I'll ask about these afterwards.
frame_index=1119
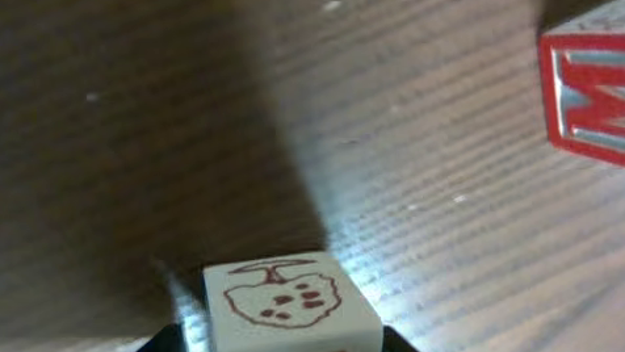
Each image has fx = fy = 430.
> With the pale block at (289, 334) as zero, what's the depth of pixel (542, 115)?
~3.9 cm
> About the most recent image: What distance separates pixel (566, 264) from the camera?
~13.5 cm
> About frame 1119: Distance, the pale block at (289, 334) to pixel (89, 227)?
~4.7 cm
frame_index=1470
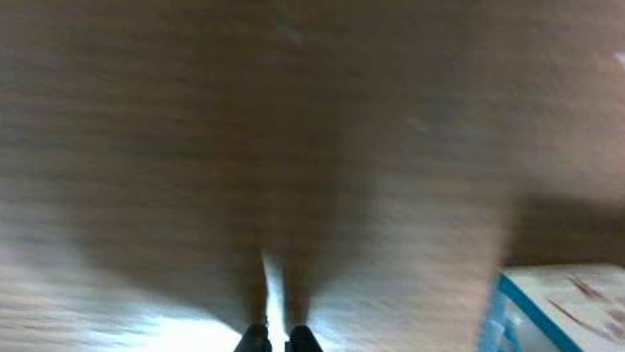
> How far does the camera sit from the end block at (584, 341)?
~8.0 cm
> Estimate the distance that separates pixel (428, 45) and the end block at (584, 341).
~6.2 cm
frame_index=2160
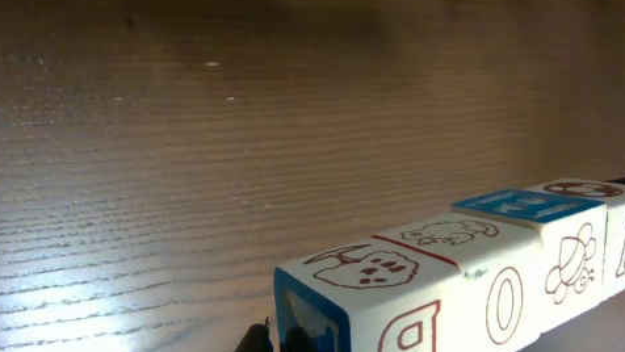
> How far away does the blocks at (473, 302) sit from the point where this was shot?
~10.0 cm
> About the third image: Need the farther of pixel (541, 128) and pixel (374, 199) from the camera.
pixel (541, 128)
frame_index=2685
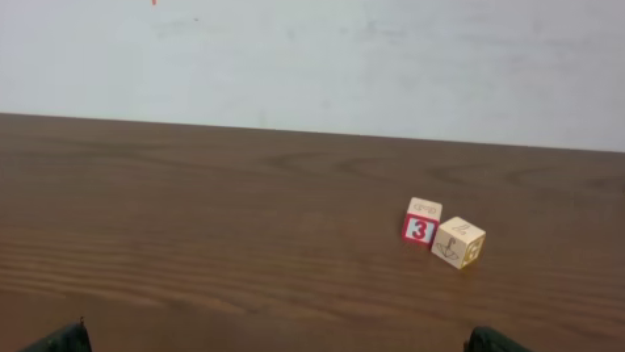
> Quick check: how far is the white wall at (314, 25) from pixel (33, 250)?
~41.0 cm
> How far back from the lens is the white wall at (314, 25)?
~55.6 cm
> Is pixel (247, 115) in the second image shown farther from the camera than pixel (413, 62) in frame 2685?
no
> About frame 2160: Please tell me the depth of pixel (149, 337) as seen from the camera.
~20.0 cm
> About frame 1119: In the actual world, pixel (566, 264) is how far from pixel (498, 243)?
~2.9 cm
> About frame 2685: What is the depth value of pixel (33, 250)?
~35.0 cm
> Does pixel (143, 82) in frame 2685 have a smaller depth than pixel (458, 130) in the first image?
no
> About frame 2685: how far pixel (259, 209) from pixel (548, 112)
~42.9 cm
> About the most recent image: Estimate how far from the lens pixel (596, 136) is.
~62.3 cm
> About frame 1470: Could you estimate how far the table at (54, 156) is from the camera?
~7.6 cm
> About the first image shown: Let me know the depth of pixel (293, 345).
~7.4 cm
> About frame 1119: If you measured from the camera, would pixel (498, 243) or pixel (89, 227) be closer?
pixel (89, 227)
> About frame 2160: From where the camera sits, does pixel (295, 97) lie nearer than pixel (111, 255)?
no
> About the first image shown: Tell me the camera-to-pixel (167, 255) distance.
~9.2 cm
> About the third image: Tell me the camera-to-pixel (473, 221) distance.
~12.8 cm
